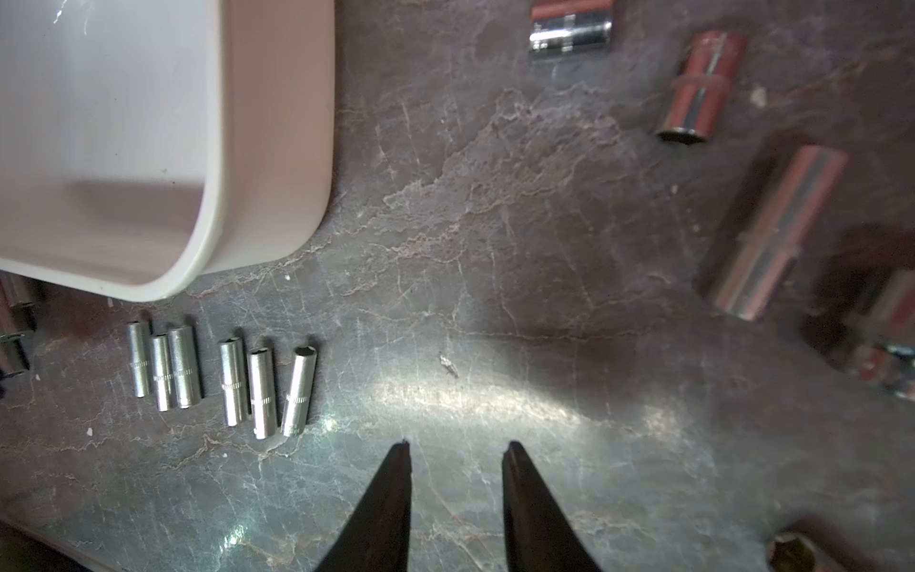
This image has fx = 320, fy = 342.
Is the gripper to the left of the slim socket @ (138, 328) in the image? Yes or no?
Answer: no
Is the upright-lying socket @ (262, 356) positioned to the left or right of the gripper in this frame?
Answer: Going by the photo, left.
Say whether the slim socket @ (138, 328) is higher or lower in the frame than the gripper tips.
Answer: The slim socket @ (138, 328) is higher in the frame.
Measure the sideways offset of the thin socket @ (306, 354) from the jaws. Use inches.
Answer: Roughly 3 in to the left for the thin socket @ (306, 354).
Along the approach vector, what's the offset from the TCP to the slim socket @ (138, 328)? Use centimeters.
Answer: 12 cm from the fingertips.
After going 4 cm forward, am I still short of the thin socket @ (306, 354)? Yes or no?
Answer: yes
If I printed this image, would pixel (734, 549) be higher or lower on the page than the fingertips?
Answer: Pixel (734, 549) is lower in the image.
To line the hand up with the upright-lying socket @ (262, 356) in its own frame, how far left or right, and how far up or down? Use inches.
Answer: The in-plane displacement from the gripper axis to the upright-lying socket @ (262, 356) amounts to 4 in to the left and 1 in down.
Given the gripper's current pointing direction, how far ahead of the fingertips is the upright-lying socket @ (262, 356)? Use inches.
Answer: The upright-lying socket @ (262, 356): 3 in.
